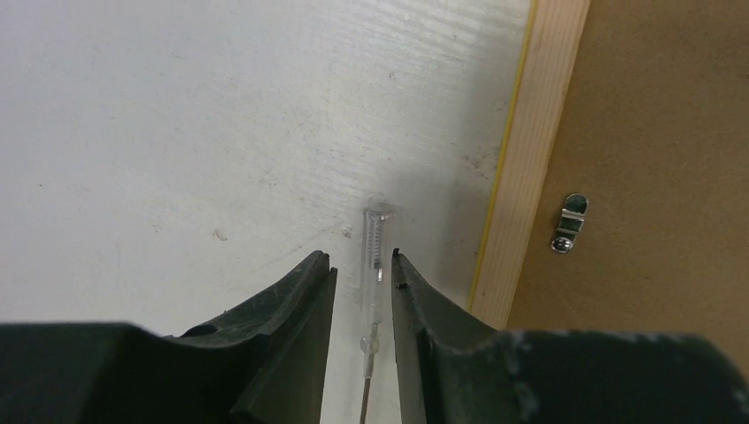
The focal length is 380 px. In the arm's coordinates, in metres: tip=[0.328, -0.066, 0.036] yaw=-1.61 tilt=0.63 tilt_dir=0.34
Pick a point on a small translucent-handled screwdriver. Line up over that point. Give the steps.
Small translucent-handled screwdriver: at (378, 214)
Going straight down, the gripper lands at: (376, 237)
Error right in the image ≈ 0.001 m
Error up in the image ≈ 0.012 m
Image right, in the arm's axes = (cos(yaw), sin(yaw)) = (cos(-1.61), sin(-1.61)) = (-0.039, -0.999)
Image up, in the arm's axes = (-sin(yaw), cos(yaw)) = (0.999, -0.039)
Move = error right × image right + error up × image up = 0.001 × (-0.039, -0.999) + 0.012 × (0.999, -0.039) = (0.012, -0.001) m
New position = tip + move = (0.328, -0.066) + (0.012, -0.001) = (0.340, -0.067) m
Distance to move = √(0.012² + (-0.001)²) = 0.012 m
Lined up before moving (within 0.02 m)? 0.012 < 0.02, so yes
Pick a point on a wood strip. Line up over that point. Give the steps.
Wood strip: at (557, 22)
Going straight down, the gripper lands at: (376, 237)
Error right in the image ≈ 0.063 m
Error up in the image ≈ 0.086 m
Image right, in the arm's axes = (cos(yaw), sin(yaw)) = (cos(-1.61), sin(-1.61)) = (-0.039, -0.999)
Image up, in the arm's axes = (-sin(yaw), cos(yaw)) = (0.999, -0.039)
Move = error right × image right + error up × image up = 0.063 × (-0.039, -0.999) + 0.086 × (0.999, -0.039) = (0.083, -0.066) m
New position = tip + move = (0.328, -0.066) + (0.083, -0.066) = (0.411, -0.132) m
Distance to move = √(0.083² + (-0.066)²) = 0.106 m
Lined up before moving (within 0.02 m)? 0.106 ≥ 0.02, so no
